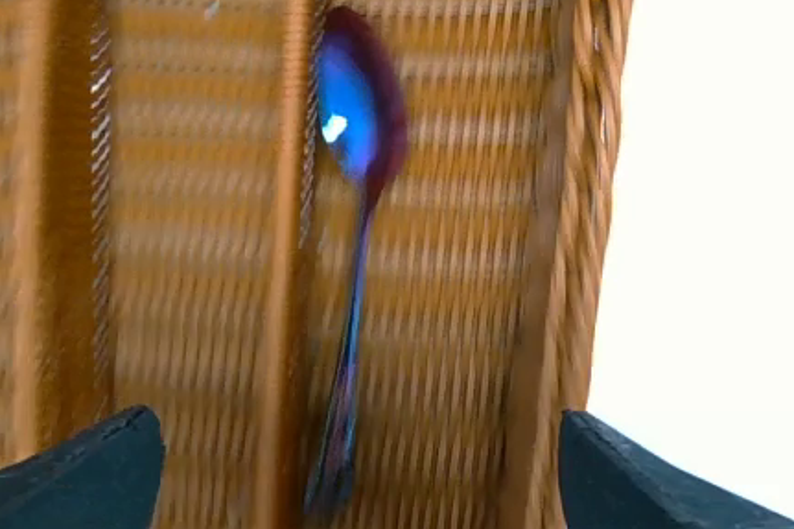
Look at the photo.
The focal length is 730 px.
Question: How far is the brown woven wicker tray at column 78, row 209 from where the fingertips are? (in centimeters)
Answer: Something like 17.5 centimetres.

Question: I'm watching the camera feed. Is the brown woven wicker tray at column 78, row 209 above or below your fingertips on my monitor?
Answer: The brown woven wicker tray at column 78, row 209 appears above the fingertips in the image.

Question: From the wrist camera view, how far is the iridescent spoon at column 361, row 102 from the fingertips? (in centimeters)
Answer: About 15.9 centimetres.

